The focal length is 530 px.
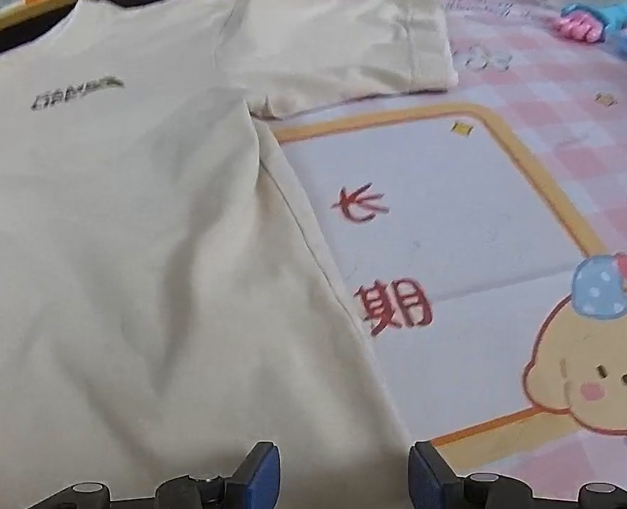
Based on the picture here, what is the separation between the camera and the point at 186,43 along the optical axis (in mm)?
416

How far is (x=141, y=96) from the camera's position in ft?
1.157

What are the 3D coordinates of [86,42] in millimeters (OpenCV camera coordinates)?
(-216, -208, 448)

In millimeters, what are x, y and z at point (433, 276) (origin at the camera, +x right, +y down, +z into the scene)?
(51, 9, 222)

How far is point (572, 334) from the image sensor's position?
196 mm

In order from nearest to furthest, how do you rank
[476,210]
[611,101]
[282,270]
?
[282,270] → [476,210] → [611,101]

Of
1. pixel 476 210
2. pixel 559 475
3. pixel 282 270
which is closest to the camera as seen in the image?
pixel 559 475

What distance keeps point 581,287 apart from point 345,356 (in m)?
0.111

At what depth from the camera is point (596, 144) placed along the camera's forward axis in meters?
0.284

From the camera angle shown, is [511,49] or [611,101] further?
[511,49]

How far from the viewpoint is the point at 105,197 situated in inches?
10.81

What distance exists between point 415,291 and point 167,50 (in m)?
0.311

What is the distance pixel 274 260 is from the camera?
0.736 feet

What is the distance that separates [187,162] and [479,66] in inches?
8.47

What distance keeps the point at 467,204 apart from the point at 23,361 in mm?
219

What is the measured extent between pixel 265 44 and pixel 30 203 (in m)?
0.218

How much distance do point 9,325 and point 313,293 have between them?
14.5cm

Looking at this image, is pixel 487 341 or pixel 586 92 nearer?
pixel 487 341

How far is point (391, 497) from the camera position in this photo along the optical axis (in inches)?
5.47

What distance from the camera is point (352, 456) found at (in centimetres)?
14.7

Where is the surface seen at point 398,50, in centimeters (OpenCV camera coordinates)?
(6.1, -15.4, 37.2)

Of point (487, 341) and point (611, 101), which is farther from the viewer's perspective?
point (611, 101)

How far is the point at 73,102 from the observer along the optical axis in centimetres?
36.0
